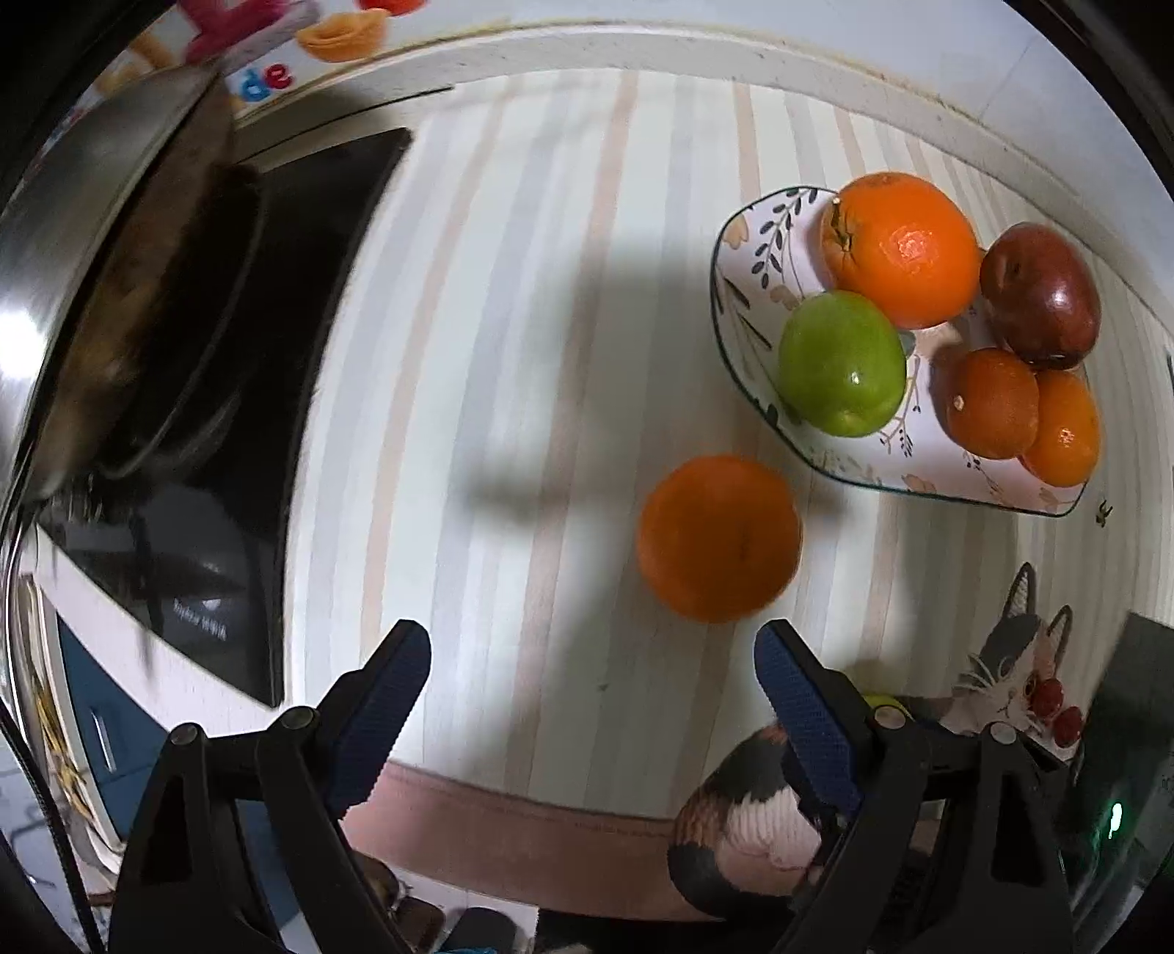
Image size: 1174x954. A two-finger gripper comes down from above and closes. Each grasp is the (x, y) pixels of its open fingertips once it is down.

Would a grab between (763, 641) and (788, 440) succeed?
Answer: No

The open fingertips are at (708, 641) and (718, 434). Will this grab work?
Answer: Yes

